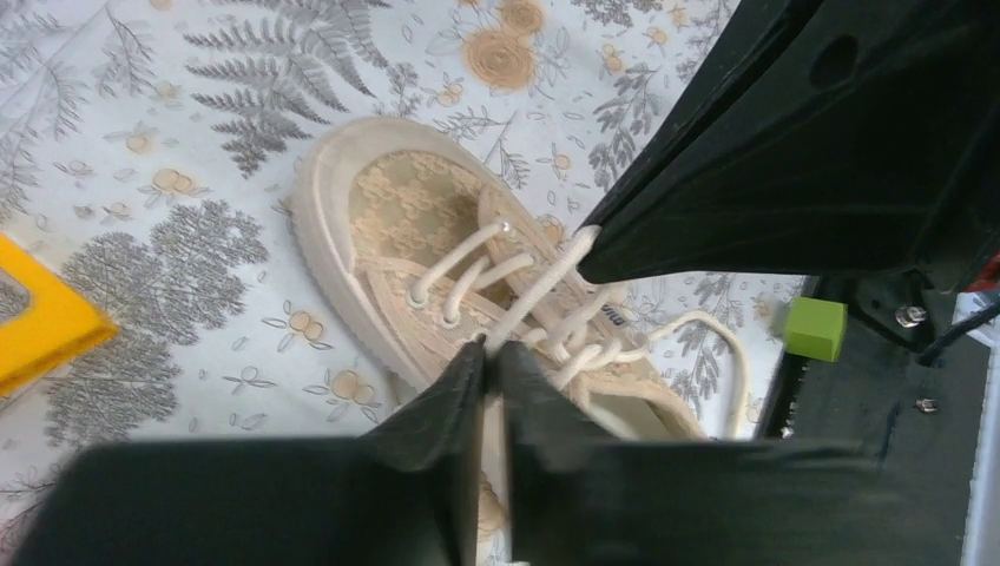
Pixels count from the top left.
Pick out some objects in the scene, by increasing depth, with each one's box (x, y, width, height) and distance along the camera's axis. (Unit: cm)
1. yellow plastic object: [0, 235, 117, 160]; 20.1 cm
2. green cube: [784, 297, 64, 65]; 28.3 cm

